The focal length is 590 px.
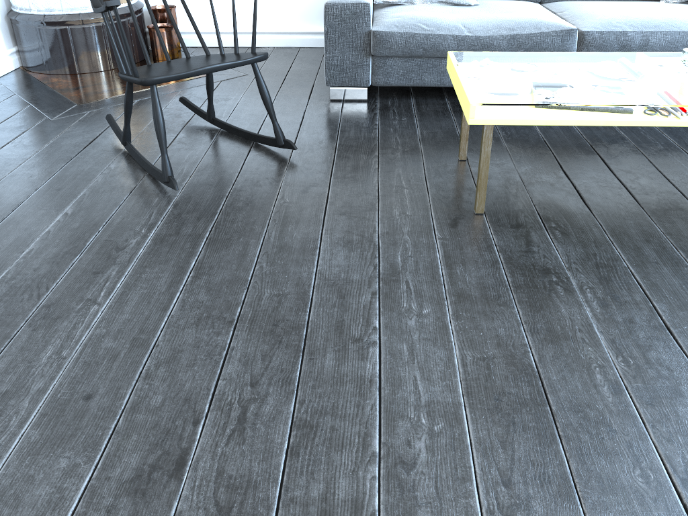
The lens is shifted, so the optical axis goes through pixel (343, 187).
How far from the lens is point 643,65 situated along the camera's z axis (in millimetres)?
9434

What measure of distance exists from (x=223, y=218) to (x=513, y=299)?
932 millimetres

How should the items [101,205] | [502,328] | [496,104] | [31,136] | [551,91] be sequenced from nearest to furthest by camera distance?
[502,328], [101,205], [31,136], [496,104], [551,91]

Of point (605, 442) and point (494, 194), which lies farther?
point (494, 194)

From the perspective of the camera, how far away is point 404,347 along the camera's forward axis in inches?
53.7

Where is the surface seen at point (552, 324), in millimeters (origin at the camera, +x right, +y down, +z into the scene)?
(502, 331, 1424)

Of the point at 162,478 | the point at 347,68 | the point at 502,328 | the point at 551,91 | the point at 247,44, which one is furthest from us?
the point at 551,91

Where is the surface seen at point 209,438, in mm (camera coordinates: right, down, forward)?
(-260, 484, 1142)

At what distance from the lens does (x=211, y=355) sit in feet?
4.42

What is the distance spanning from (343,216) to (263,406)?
2.64ft

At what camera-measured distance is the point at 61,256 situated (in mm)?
1719

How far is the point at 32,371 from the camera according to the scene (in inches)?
51.4

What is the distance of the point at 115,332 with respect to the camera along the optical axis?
1.42 meters

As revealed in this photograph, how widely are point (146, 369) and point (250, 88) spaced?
2075 mm

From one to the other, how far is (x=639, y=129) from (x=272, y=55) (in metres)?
2.21

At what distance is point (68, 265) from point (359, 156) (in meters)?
1.13

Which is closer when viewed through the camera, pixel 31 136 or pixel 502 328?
pixel 502 328

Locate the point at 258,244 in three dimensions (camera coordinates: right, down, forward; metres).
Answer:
(-0.26, 0.17, 1.77)

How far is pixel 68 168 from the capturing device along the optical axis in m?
2.26

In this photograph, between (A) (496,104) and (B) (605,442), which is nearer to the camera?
(B) (605,442)

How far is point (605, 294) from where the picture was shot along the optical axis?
1532mm

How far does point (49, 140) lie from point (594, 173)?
221 cm

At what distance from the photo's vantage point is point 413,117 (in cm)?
273
